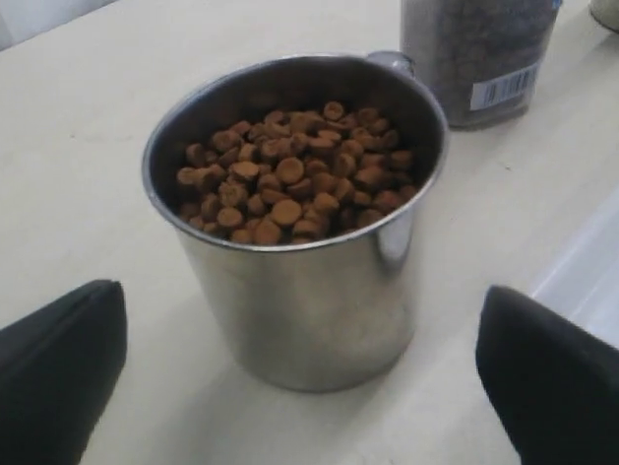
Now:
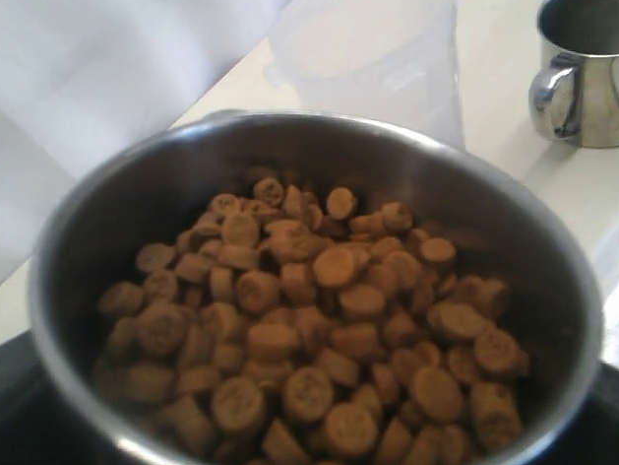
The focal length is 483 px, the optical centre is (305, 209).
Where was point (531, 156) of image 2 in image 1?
[582, 49]
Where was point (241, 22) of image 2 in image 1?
out of view
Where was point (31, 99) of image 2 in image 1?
out of view
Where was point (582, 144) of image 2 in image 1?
out of view
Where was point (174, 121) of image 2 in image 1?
out of view
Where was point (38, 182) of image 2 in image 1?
out of view
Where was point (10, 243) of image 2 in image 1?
out of view
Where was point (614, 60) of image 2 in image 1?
out of view
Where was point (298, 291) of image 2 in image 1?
moved
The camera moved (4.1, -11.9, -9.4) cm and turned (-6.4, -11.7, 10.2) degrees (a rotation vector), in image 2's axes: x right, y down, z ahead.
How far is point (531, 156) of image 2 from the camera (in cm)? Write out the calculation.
Match in image 1: (582, 49)
Lens distortion: small
Corrected for the turn = (582, 49) rotated by (6.4, 11.7, -10.2) degrees = (706, -112)
Parallax in y = -112 - 156 = -268 px
Pixels from centre = -112 - 209 = -321 px
Depth = (focal length * move down - pixels from centre * move ahead) / parallax = (483 * (-11.9) - (-321) * (-9.4)) / (-268) = (-5747.7 - 3017.4) / (-268) = -8765.1 / (-268) = 32.7 cm
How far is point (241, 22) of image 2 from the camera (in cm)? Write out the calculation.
Match in image 1: out of view, so can't triangulate
Depth by eye ~ 53.1 cm
